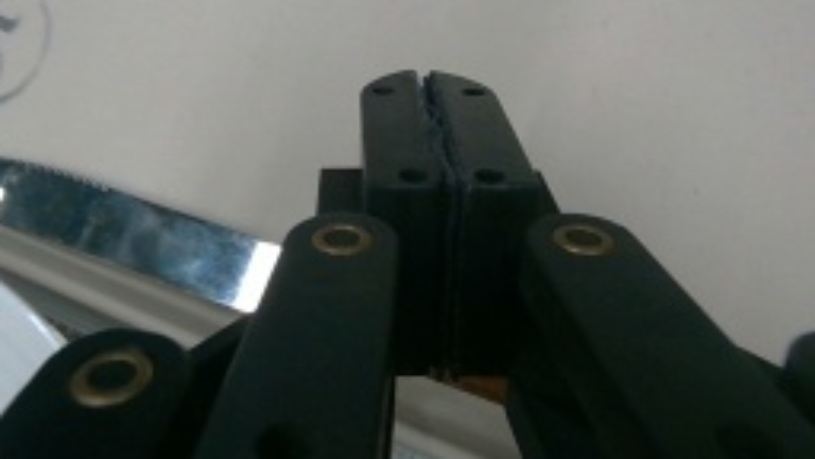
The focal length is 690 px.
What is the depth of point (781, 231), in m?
0.12
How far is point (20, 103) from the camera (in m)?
0.16
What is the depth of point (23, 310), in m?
0.11
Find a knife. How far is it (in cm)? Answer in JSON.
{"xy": [93, 224], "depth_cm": 14.2}
